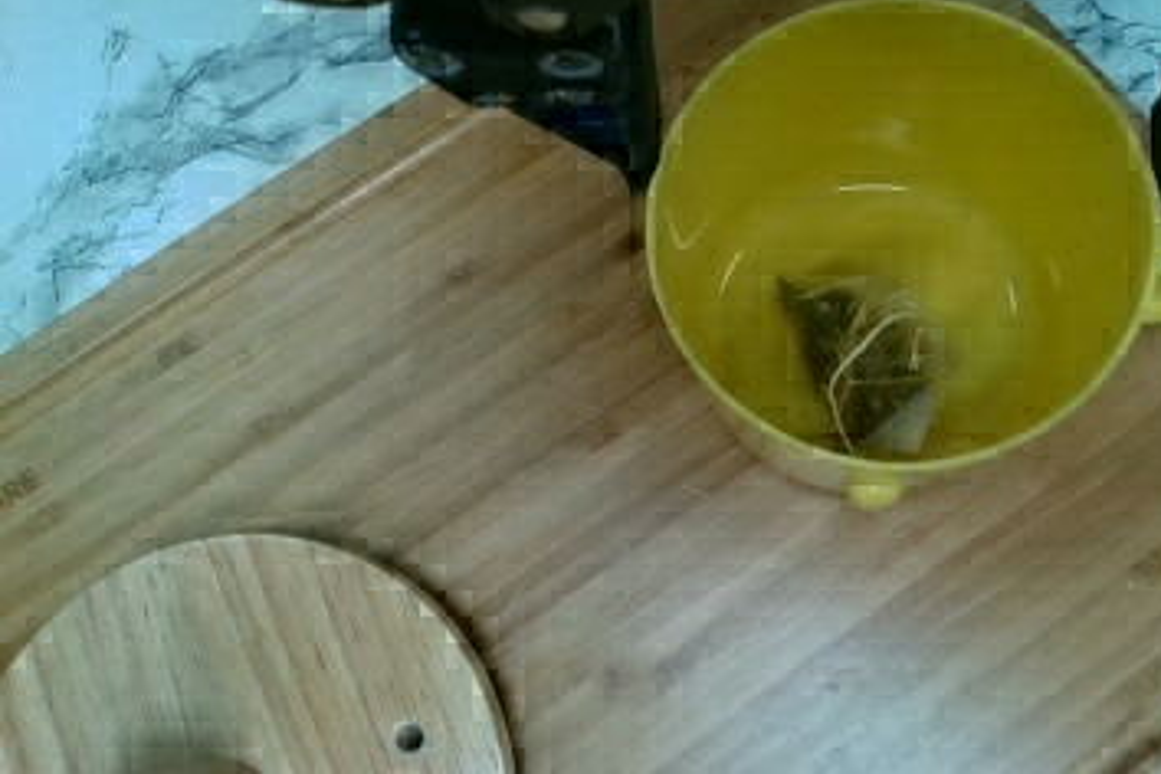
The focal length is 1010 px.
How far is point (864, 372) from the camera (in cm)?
27.4
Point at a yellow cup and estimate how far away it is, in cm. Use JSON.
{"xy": [906, 149], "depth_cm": 27.5}
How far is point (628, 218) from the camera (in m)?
0.308
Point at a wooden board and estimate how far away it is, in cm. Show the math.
Pixel: (254, 654)
Edges: (21, 654), (473, 654)
Apparent size = 473 - 21 = 452 px
Physical size: about 11.8 cm
Depth = focal length * physical size / apparent size = 1010 * 11.8 / 452 = 26.4 cm
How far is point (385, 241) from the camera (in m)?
0.310
